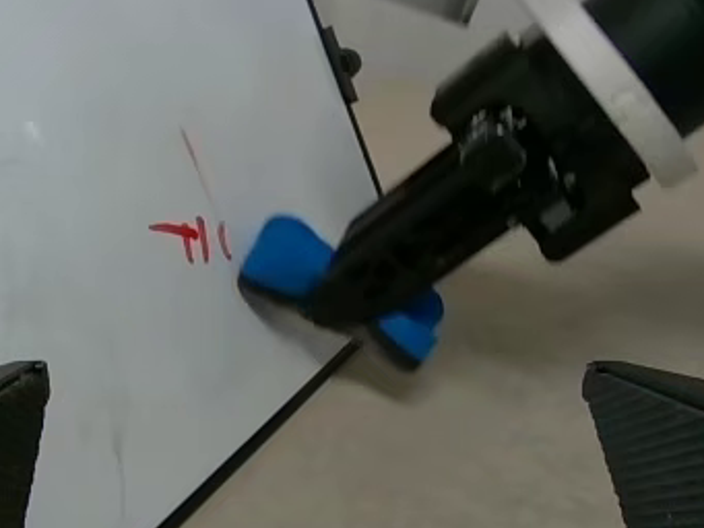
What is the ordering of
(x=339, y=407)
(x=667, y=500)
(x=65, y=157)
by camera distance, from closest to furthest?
(x=667, y=500) < (x=65, y=157) < (x=339, y=407)

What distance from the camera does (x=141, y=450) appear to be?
0.718 feet

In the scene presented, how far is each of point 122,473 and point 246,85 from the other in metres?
0.149

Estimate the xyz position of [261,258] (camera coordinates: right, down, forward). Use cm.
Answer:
(-3.0, -0.2, 27.0)

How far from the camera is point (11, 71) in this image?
0.213 metres

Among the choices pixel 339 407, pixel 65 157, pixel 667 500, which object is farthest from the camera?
pixel 339 407

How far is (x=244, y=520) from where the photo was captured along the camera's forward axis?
23.4 cm

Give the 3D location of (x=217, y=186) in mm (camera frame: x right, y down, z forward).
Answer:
(-45, -26, 269)

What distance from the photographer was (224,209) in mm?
269

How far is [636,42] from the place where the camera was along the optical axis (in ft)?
0.749

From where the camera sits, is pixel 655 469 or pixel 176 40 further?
pixel 176 40

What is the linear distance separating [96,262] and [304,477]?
9.3 cm

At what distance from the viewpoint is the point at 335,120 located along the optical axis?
33.9 centimetres

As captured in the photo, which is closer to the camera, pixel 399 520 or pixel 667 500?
pixel 667 500

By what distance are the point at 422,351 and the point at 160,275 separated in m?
0.092

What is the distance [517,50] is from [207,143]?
101 millimetres

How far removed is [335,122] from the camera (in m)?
0.338

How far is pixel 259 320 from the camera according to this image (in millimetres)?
274

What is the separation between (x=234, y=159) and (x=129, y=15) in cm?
5.8

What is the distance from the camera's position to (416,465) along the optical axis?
0.260 m

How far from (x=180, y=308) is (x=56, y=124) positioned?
6.5 centimetres

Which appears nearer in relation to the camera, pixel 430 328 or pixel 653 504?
pixel 653 504

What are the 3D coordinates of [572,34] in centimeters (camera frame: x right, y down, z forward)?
(5.5, -5.8, 22.1)
